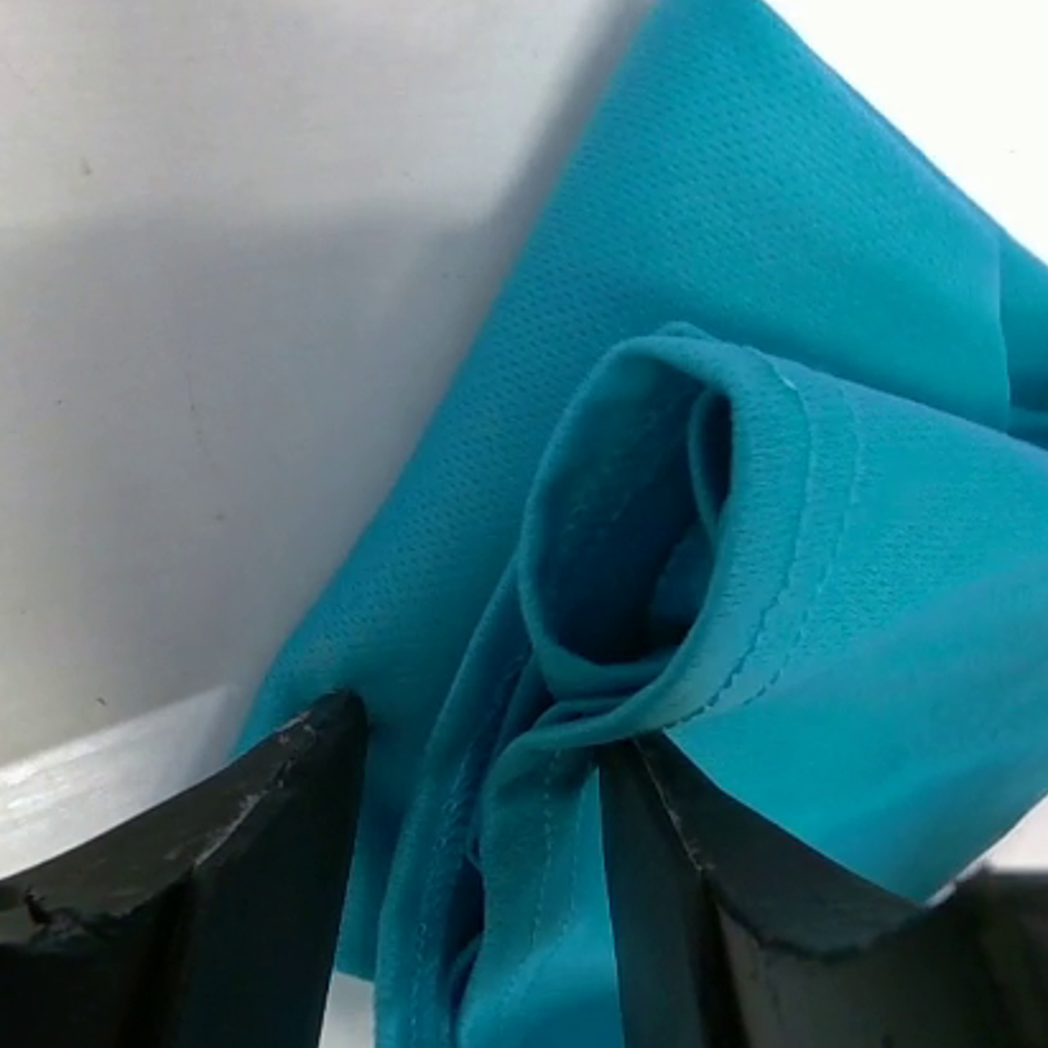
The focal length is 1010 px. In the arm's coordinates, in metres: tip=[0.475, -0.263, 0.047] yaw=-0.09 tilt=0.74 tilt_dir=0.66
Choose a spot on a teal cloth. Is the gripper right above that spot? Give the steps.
Teal cloth: pixel (791, 478)
Where the gripper would land: (476, 725)
Error right in the image ≈ 0.023 m
Error up in the image ≈ 0.042 m
Image right, in the arm's axes = (cos(yaw), sin(yaw)) = (cos(-0.09), sin(-0.09)) = (0.996, -0.090)
Image up, in the arm's axes = (-sin(yaw), cos(yaw)) = (0.090, 0.996)
Move = error right × image right + error up × image up = 0.023 × (0.996, -0.090) + 0.042 × (0.090, 0.996) = (0.027, 0.040) m
New position = tip + move = (0.475, -0.263) + (0.027, 0.040) = (0.502, -0.223) m
Distance to move = √(0.027² + 0.040²) = 0.048 m
Lined up (within 0.02 m)? 0.048 ≥ 0.02, so no
